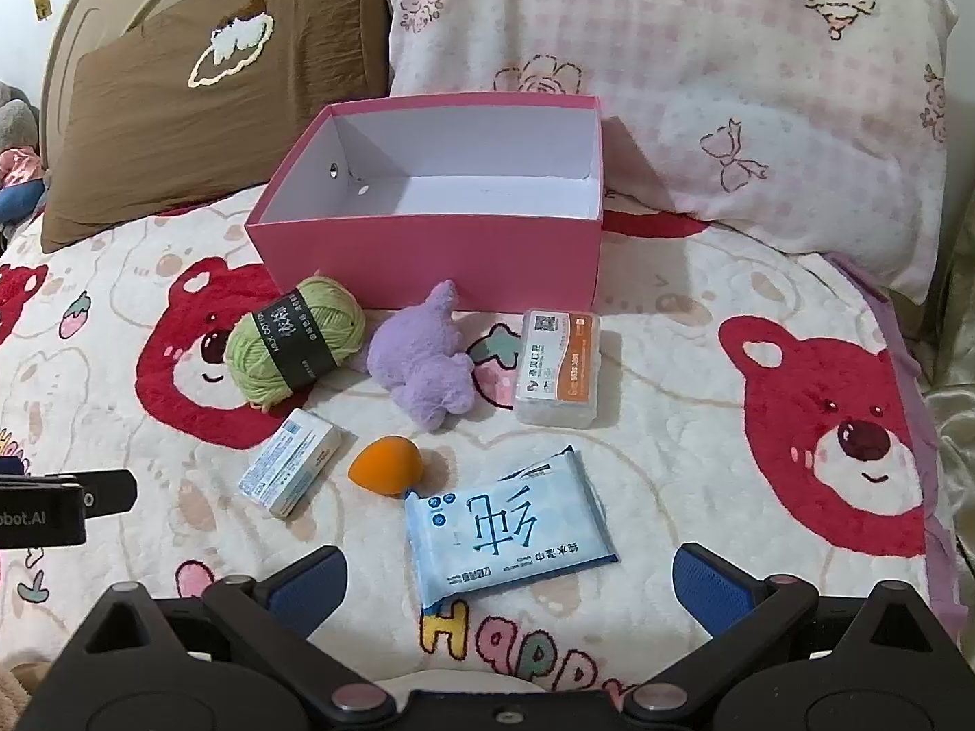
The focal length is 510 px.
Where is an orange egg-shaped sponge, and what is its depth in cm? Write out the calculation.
Pixel: (388, 468)
Opposite edges: (367, 489), (413, 443)
Span in the image = sqrt((413 - 367)^2 + (489 - 443)^2) = 65 px
Actual span: about 4.4 cm
Distance = focal length * actual span / span in the image = 510 * 4.4 / 65 = 34.5 cm
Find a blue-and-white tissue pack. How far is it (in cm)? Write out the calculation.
Pixel: (532, 524)
Opposite edges: (413, 552), (598, 502)
Span in the image = sqrt((598 - 413)^2 + (552 - 502)^2) = 192 px
Actual span: about 12.2 cm
Distance = focal length * actual span / span in the image = 510 * 12.2 / 192 = 32.4 cm
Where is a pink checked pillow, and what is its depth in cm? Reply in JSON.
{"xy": [772, 97], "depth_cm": 35.7}
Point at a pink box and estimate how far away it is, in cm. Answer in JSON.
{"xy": [395, 196], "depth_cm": 50.0}
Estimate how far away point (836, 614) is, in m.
0.077
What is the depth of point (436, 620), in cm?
29.9
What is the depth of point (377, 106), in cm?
42.8
